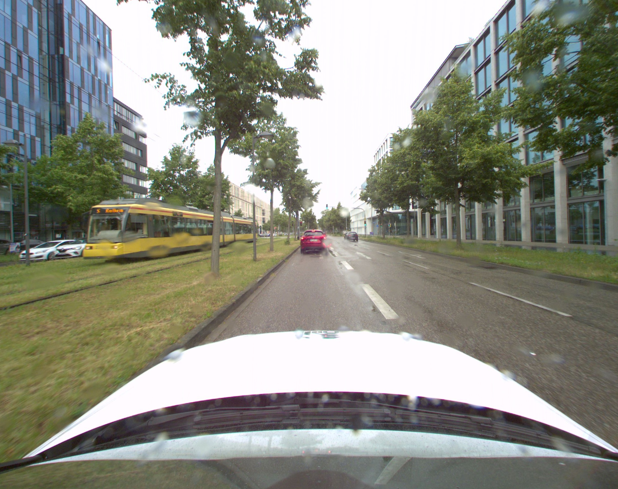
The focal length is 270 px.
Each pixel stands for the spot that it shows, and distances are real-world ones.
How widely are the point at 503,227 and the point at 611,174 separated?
38.3 ft

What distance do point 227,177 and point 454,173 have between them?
95.2ft

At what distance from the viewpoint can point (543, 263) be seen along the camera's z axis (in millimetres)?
9656

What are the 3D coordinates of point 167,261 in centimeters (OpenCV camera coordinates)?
(-739, 84, 1414)

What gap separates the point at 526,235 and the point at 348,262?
22703 millimetres

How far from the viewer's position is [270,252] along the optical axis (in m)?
17.3

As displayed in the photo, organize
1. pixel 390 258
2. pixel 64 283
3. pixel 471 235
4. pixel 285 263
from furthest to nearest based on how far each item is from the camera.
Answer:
pixel 471 235 > pixel 390 258 > pixel 285 263 > pixel 64 283

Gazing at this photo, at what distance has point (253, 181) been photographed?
14855mm

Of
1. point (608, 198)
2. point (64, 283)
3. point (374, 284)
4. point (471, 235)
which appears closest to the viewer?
point (374, 284)

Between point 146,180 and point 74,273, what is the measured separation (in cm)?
1840

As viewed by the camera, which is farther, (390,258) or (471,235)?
(471,235)

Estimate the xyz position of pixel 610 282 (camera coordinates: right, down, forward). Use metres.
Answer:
(7.71, 0.95, 6.71)

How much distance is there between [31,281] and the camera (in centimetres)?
842

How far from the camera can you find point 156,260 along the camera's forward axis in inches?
558

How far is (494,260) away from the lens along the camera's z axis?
1145 cm

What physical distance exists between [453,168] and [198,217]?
1859cm

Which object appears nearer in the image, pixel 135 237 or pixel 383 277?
pixel 383 277

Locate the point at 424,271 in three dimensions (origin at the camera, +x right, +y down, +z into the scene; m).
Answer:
(4.20, 0.96, 9.68)

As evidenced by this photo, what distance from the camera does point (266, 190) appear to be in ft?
57.3

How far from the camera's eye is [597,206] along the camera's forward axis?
21027mm

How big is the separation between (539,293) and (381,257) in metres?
8.58

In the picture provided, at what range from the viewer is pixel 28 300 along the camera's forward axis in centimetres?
609

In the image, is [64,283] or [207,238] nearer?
[64,283]
